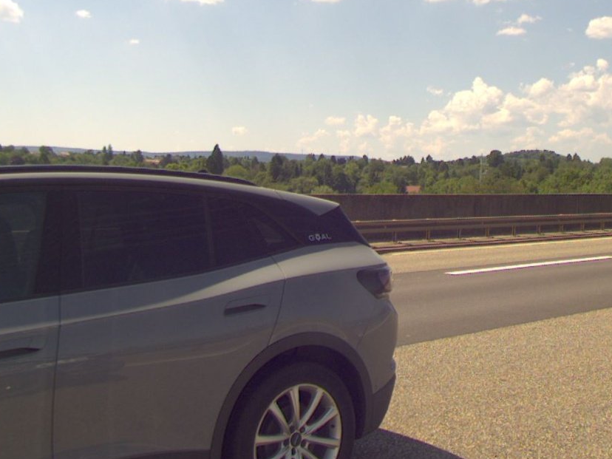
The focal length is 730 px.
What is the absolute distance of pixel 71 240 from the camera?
3.38 m

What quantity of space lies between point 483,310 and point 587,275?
15.3 ft

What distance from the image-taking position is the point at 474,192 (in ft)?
75.9

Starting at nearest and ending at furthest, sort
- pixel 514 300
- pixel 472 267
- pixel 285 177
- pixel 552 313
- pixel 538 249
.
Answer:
pixel 285 177 < pixel 552 313 < pixel 514 300 < pixel 472 267 < pixel 538 249

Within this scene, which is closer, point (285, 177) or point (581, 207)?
point (285, 177)

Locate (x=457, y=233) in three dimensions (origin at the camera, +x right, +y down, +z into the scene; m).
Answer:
(4.75, 0.10, 22.65)

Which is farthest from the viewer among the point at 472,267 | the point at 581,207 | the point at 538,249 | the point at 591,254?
the point at 581,207

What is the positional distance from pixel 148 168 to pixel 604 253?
629 inches

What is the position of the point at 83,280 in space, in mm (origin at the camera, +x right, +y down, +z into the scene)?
(-995, 216, 3382)

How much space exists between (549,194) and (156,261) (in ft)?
79.4

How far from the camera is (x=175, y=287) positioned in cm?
480

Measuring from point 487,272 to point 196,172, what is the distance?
37.2 feet

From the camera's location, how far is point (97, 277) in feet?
10.9

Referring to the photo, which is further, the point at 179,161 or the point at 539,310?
the point at 539,310

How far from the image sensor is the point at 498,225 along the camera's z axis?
2203 cm

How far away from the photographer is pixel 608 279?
12.4 metres

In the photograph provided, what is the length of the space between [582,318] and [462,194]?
46.4 ft

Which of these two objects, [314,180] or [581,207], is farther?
[581,207]

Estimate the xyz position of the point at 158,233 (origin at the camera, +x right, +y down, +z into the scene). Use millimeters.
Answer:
(-635, 13, 3230)

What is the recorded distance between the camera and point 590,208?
27.2 metres

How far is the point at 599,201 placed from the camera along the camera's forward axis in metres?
27.5

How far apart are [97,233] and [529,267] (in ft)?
40.8

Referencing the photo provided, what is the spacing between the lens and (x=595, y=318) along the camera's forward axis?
8.76 m
